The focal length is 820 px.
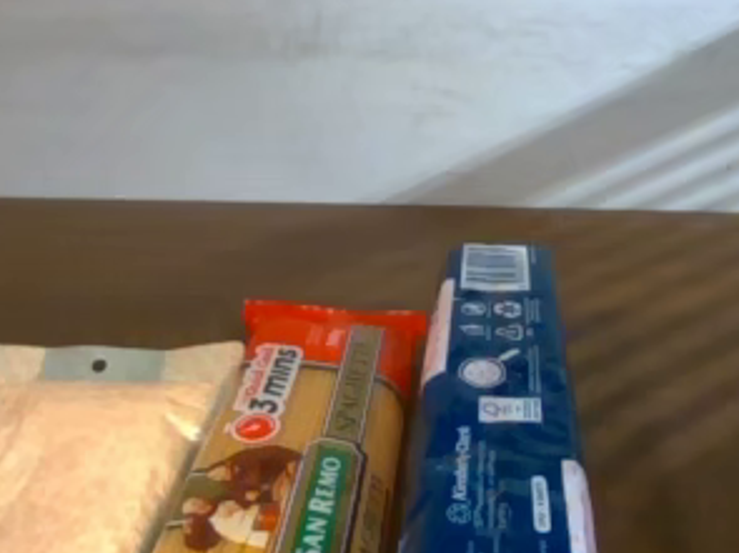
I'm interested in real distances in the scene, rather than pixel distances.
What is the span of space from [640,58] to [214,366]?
0.366m

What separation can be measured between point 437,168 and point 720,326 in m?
0.247

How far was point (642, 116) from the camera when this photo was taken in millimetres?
584

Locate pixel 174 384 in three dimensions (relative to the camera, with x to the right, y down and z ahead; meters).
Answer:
(-0.096, 0.053, 0.401)

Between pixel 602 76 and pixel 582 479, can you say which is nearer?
pixel 582 479

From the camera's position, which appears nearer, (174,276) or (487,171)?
(174,276)

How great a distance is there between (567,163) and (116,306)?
0.338 m

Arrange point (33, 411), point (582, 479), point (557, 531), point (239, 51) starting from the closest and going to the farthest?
point (557, 531) < point (582, 479) < point (33, 411) < point (239, 51)

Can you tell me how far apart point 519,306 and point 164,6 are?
1.289ft

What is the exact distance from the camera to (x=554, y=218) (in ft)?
1.985

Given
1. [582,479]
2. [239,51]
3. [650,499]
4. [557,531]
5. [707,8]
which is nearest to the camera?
[557,531]

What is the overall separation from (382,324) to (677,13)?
0.998 ft

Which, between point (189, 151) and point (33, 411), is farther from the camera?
point (189, 151)

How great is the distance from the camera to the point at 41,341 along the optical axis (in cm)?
48.2

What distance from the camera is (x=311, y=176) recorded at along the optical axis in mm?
645

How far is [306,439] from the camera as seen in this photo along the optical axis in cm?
34.4

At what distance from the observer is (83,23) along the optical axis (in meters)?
0.616

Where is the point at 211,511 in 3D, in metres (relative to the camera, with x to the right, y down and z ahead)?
(-0.060, 0.089, 0.306)

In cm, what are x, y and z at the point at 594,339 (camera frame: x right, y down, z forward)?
(12.8, 3.6, 45.9)

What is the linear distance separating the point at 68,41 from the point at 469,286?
41.9 centimetres

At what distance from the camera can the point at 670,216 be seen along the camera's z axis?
60.1cm

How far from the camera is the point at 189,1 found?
59.6cm

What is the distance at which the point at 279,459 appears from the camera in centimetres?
33.2
